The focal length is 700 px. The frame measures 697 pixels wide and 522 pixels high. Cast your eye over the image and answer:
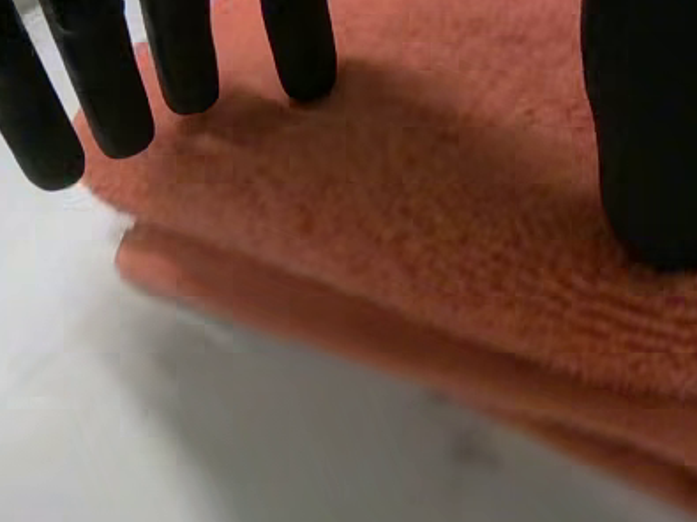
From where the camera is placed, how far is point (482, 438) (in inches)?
5.28

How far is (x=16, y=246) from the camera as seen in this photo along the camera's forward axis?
27.4 centimetres

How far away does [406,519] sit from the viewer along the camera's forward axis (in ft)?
0.419

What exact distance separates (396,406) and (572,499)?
4.0cm

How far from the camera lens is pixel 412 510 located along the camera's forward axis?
0.128m

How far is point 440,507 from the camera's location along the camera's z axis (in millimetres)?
127

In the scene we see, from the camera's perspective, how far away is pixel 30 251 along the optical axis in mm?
266

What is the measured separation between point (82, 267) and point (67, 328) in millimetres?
32

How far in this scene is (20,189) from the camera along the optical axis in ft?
1.042

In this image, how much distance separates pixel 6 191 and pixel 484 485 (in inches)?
11.18

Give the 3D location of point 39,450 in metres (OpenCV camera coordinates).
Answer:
(-0.083, 0.051, 0.179)

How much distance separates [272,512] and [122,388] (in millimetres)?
67

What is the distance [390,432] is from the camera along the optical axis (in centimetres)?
14.2

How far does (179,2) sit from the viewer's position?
143mm

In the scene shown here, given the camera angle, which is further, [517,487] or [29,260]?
[29,260]

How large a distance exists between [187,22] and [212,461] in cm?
9.7

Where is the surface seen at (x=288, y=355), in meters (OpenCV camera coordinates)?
(-0.015, 0.023, 0.170)

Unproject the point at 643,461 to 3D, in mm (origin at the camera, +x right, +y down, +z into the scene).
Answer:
(49, 34, 119)

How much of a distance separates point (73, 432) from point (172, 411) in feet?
0.104
